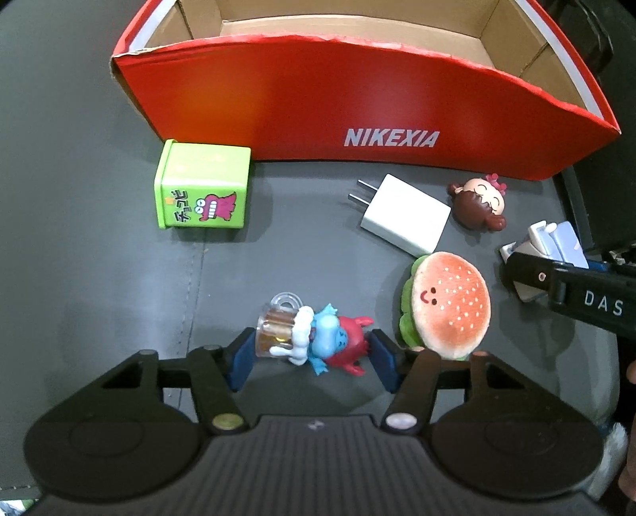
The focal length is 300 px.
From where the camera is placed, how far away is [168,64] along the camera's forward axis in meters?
0.101

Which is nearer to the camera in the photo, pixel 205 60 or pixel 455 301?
pixel 205 60

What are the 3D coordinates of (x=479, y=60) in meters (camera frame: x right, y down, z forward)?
(0.182, -0.227, 0.233)

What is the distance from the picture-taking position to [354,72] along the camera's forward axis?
0.377 ft

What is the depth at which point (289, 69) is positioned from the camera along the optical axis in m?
0.113

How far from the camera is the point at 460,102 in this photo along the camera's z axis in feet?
0.414

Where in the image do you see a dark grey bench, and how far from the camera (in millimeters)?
(80,198), 192 millimeters

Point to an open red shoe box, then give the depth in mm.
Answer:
[358,107], 141 mm

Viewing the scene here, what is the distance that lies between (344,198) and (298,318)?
0.092 meters

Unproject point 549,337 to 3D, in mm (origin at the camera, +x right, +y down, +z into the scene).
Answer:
(179, 57, 169)

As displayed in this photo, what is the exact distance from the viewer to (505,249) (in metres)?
0.180

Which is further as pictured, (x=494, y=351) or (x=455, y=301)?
(x=494, y=351)

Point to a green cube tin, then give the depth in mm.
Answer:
(203,190), 144 mm

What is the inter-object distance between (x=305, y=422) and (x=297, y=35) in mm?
134

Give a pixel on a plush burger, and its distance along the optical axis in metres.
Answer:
[449, 305], 0.143 metres

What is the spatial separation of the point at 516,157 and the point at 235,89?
19.2cm

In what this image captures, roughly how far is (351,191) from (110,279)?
7.25 inches

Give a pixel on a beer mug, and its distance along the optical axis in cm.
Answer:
(314, 337), 14.3 cm

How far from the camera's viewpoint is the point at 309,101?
137 mm

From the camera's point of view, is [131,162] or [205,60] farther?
[131,162]

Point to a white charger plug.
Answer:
(410, 216)

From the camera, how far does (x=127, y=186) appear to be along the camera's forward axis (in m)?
0.193

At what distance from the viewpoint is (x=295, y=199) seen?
7.73 inches
